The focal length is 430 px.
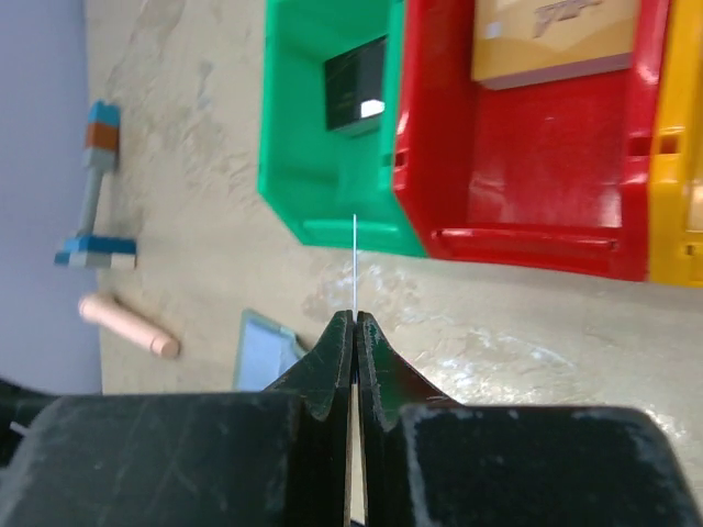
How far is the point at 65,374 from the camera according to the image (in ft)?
2.38

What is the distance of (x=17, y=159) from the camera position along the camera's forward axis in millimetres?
677

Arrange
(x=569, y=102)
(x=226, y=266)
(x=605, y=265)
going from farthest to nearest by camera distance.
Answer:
1. (x=226, y=266)
2. (x=569, y=102)
3. (x=605, y=265)

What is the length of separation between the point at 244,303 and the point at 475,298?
0.850 feet

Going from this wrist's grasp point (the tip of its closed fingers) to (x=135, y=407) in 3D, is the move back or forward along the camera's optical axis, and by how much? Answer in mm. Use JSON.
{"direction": "back", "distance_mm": 116}

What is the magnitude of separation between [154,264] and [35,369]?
0.32 m

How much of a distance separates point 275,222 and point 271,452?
0.40 meters

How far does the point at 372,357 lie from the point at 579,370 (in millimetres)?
205

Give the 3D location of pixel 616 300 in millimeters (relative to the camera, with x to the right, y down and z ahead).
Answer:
(145, 17, 242)

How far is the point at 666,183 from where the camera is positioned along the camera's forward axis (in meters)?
0.16

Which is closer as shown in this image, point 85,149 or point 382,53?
point 382,53

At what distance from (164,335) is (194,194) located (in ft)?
0.60

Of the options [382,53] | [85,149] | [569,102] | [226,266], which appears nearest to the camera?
[569,102]

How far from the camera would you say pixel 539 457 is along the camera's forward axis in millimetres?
31

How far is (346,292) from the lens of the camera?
36.8 cm

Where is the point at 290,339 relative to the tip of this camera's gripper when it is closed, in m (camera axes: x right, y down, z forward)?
(-0.063, 0.047, 0.253)

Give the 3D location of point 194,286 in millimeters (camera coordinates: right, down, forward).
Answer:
(-199, 19, 520)

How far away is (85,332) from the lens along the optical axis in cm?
74.7

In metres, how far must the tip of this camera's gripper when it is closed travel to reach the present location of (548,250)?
0.13

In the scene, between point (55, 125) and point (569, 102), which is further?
point (55, 125)

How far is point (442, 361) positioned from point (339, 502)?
0.26m

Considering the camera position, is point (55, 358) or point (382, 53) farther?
point (55, 358)

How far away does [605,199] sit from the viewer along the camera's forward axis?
240 mm

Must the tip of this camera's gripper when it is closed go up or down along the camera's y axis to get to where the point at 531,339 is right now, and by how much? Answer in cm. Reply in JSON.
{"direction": "down", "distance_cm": 2.6}

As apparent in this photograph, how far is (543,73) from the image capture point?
23.6 centimetres

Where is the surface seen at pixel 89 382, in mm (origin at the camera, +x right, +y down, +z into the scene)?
(-476, 198, 752)

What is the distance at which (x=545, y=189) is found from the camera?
0.854 ft
